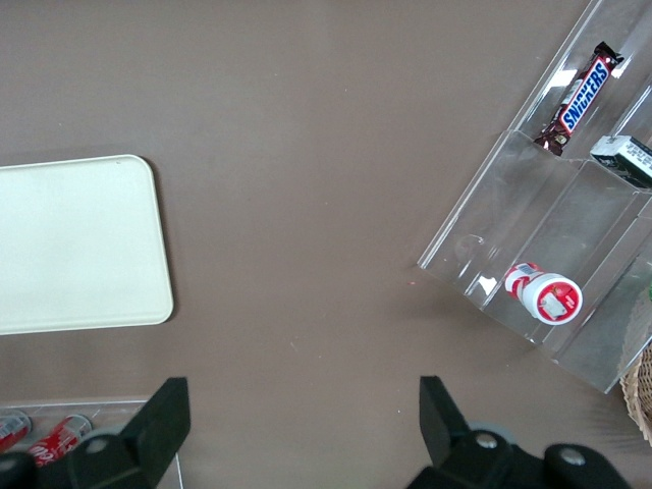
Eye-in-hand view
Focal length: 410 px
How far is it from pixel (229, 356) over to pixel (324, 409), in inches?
6.9 in
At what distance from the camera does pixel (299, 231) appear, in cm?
60.4 cm
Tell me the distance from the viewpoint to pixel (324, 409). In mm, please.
651 mm
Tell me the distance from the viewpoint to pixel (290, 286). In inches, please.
24.3 in
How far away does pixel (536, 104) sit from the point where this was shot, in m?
0.542 m
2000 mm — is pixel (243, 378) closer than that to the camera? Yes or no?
yes
